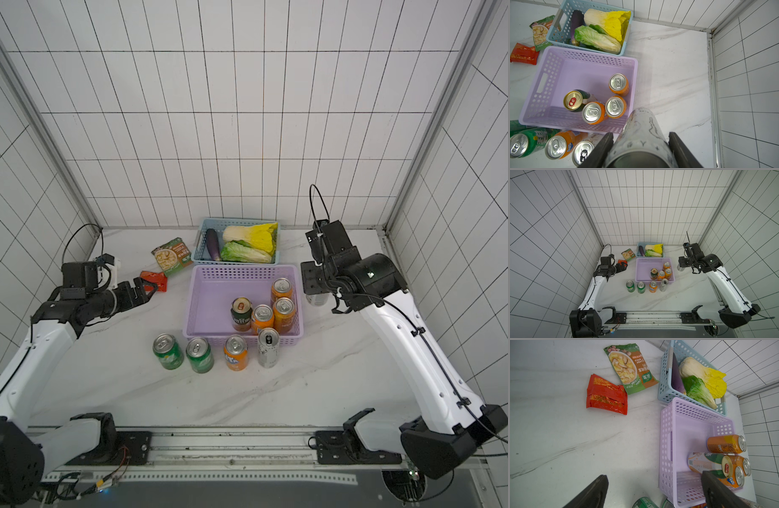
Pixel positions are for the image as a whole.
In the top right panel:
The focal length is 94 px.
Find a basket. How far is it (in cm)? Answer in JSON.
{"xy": [553, 81], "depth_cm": 37.7}
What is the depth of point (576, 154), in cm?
22.1
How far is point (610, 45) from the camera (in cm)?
37.2
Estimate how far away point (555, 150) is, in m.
0.245
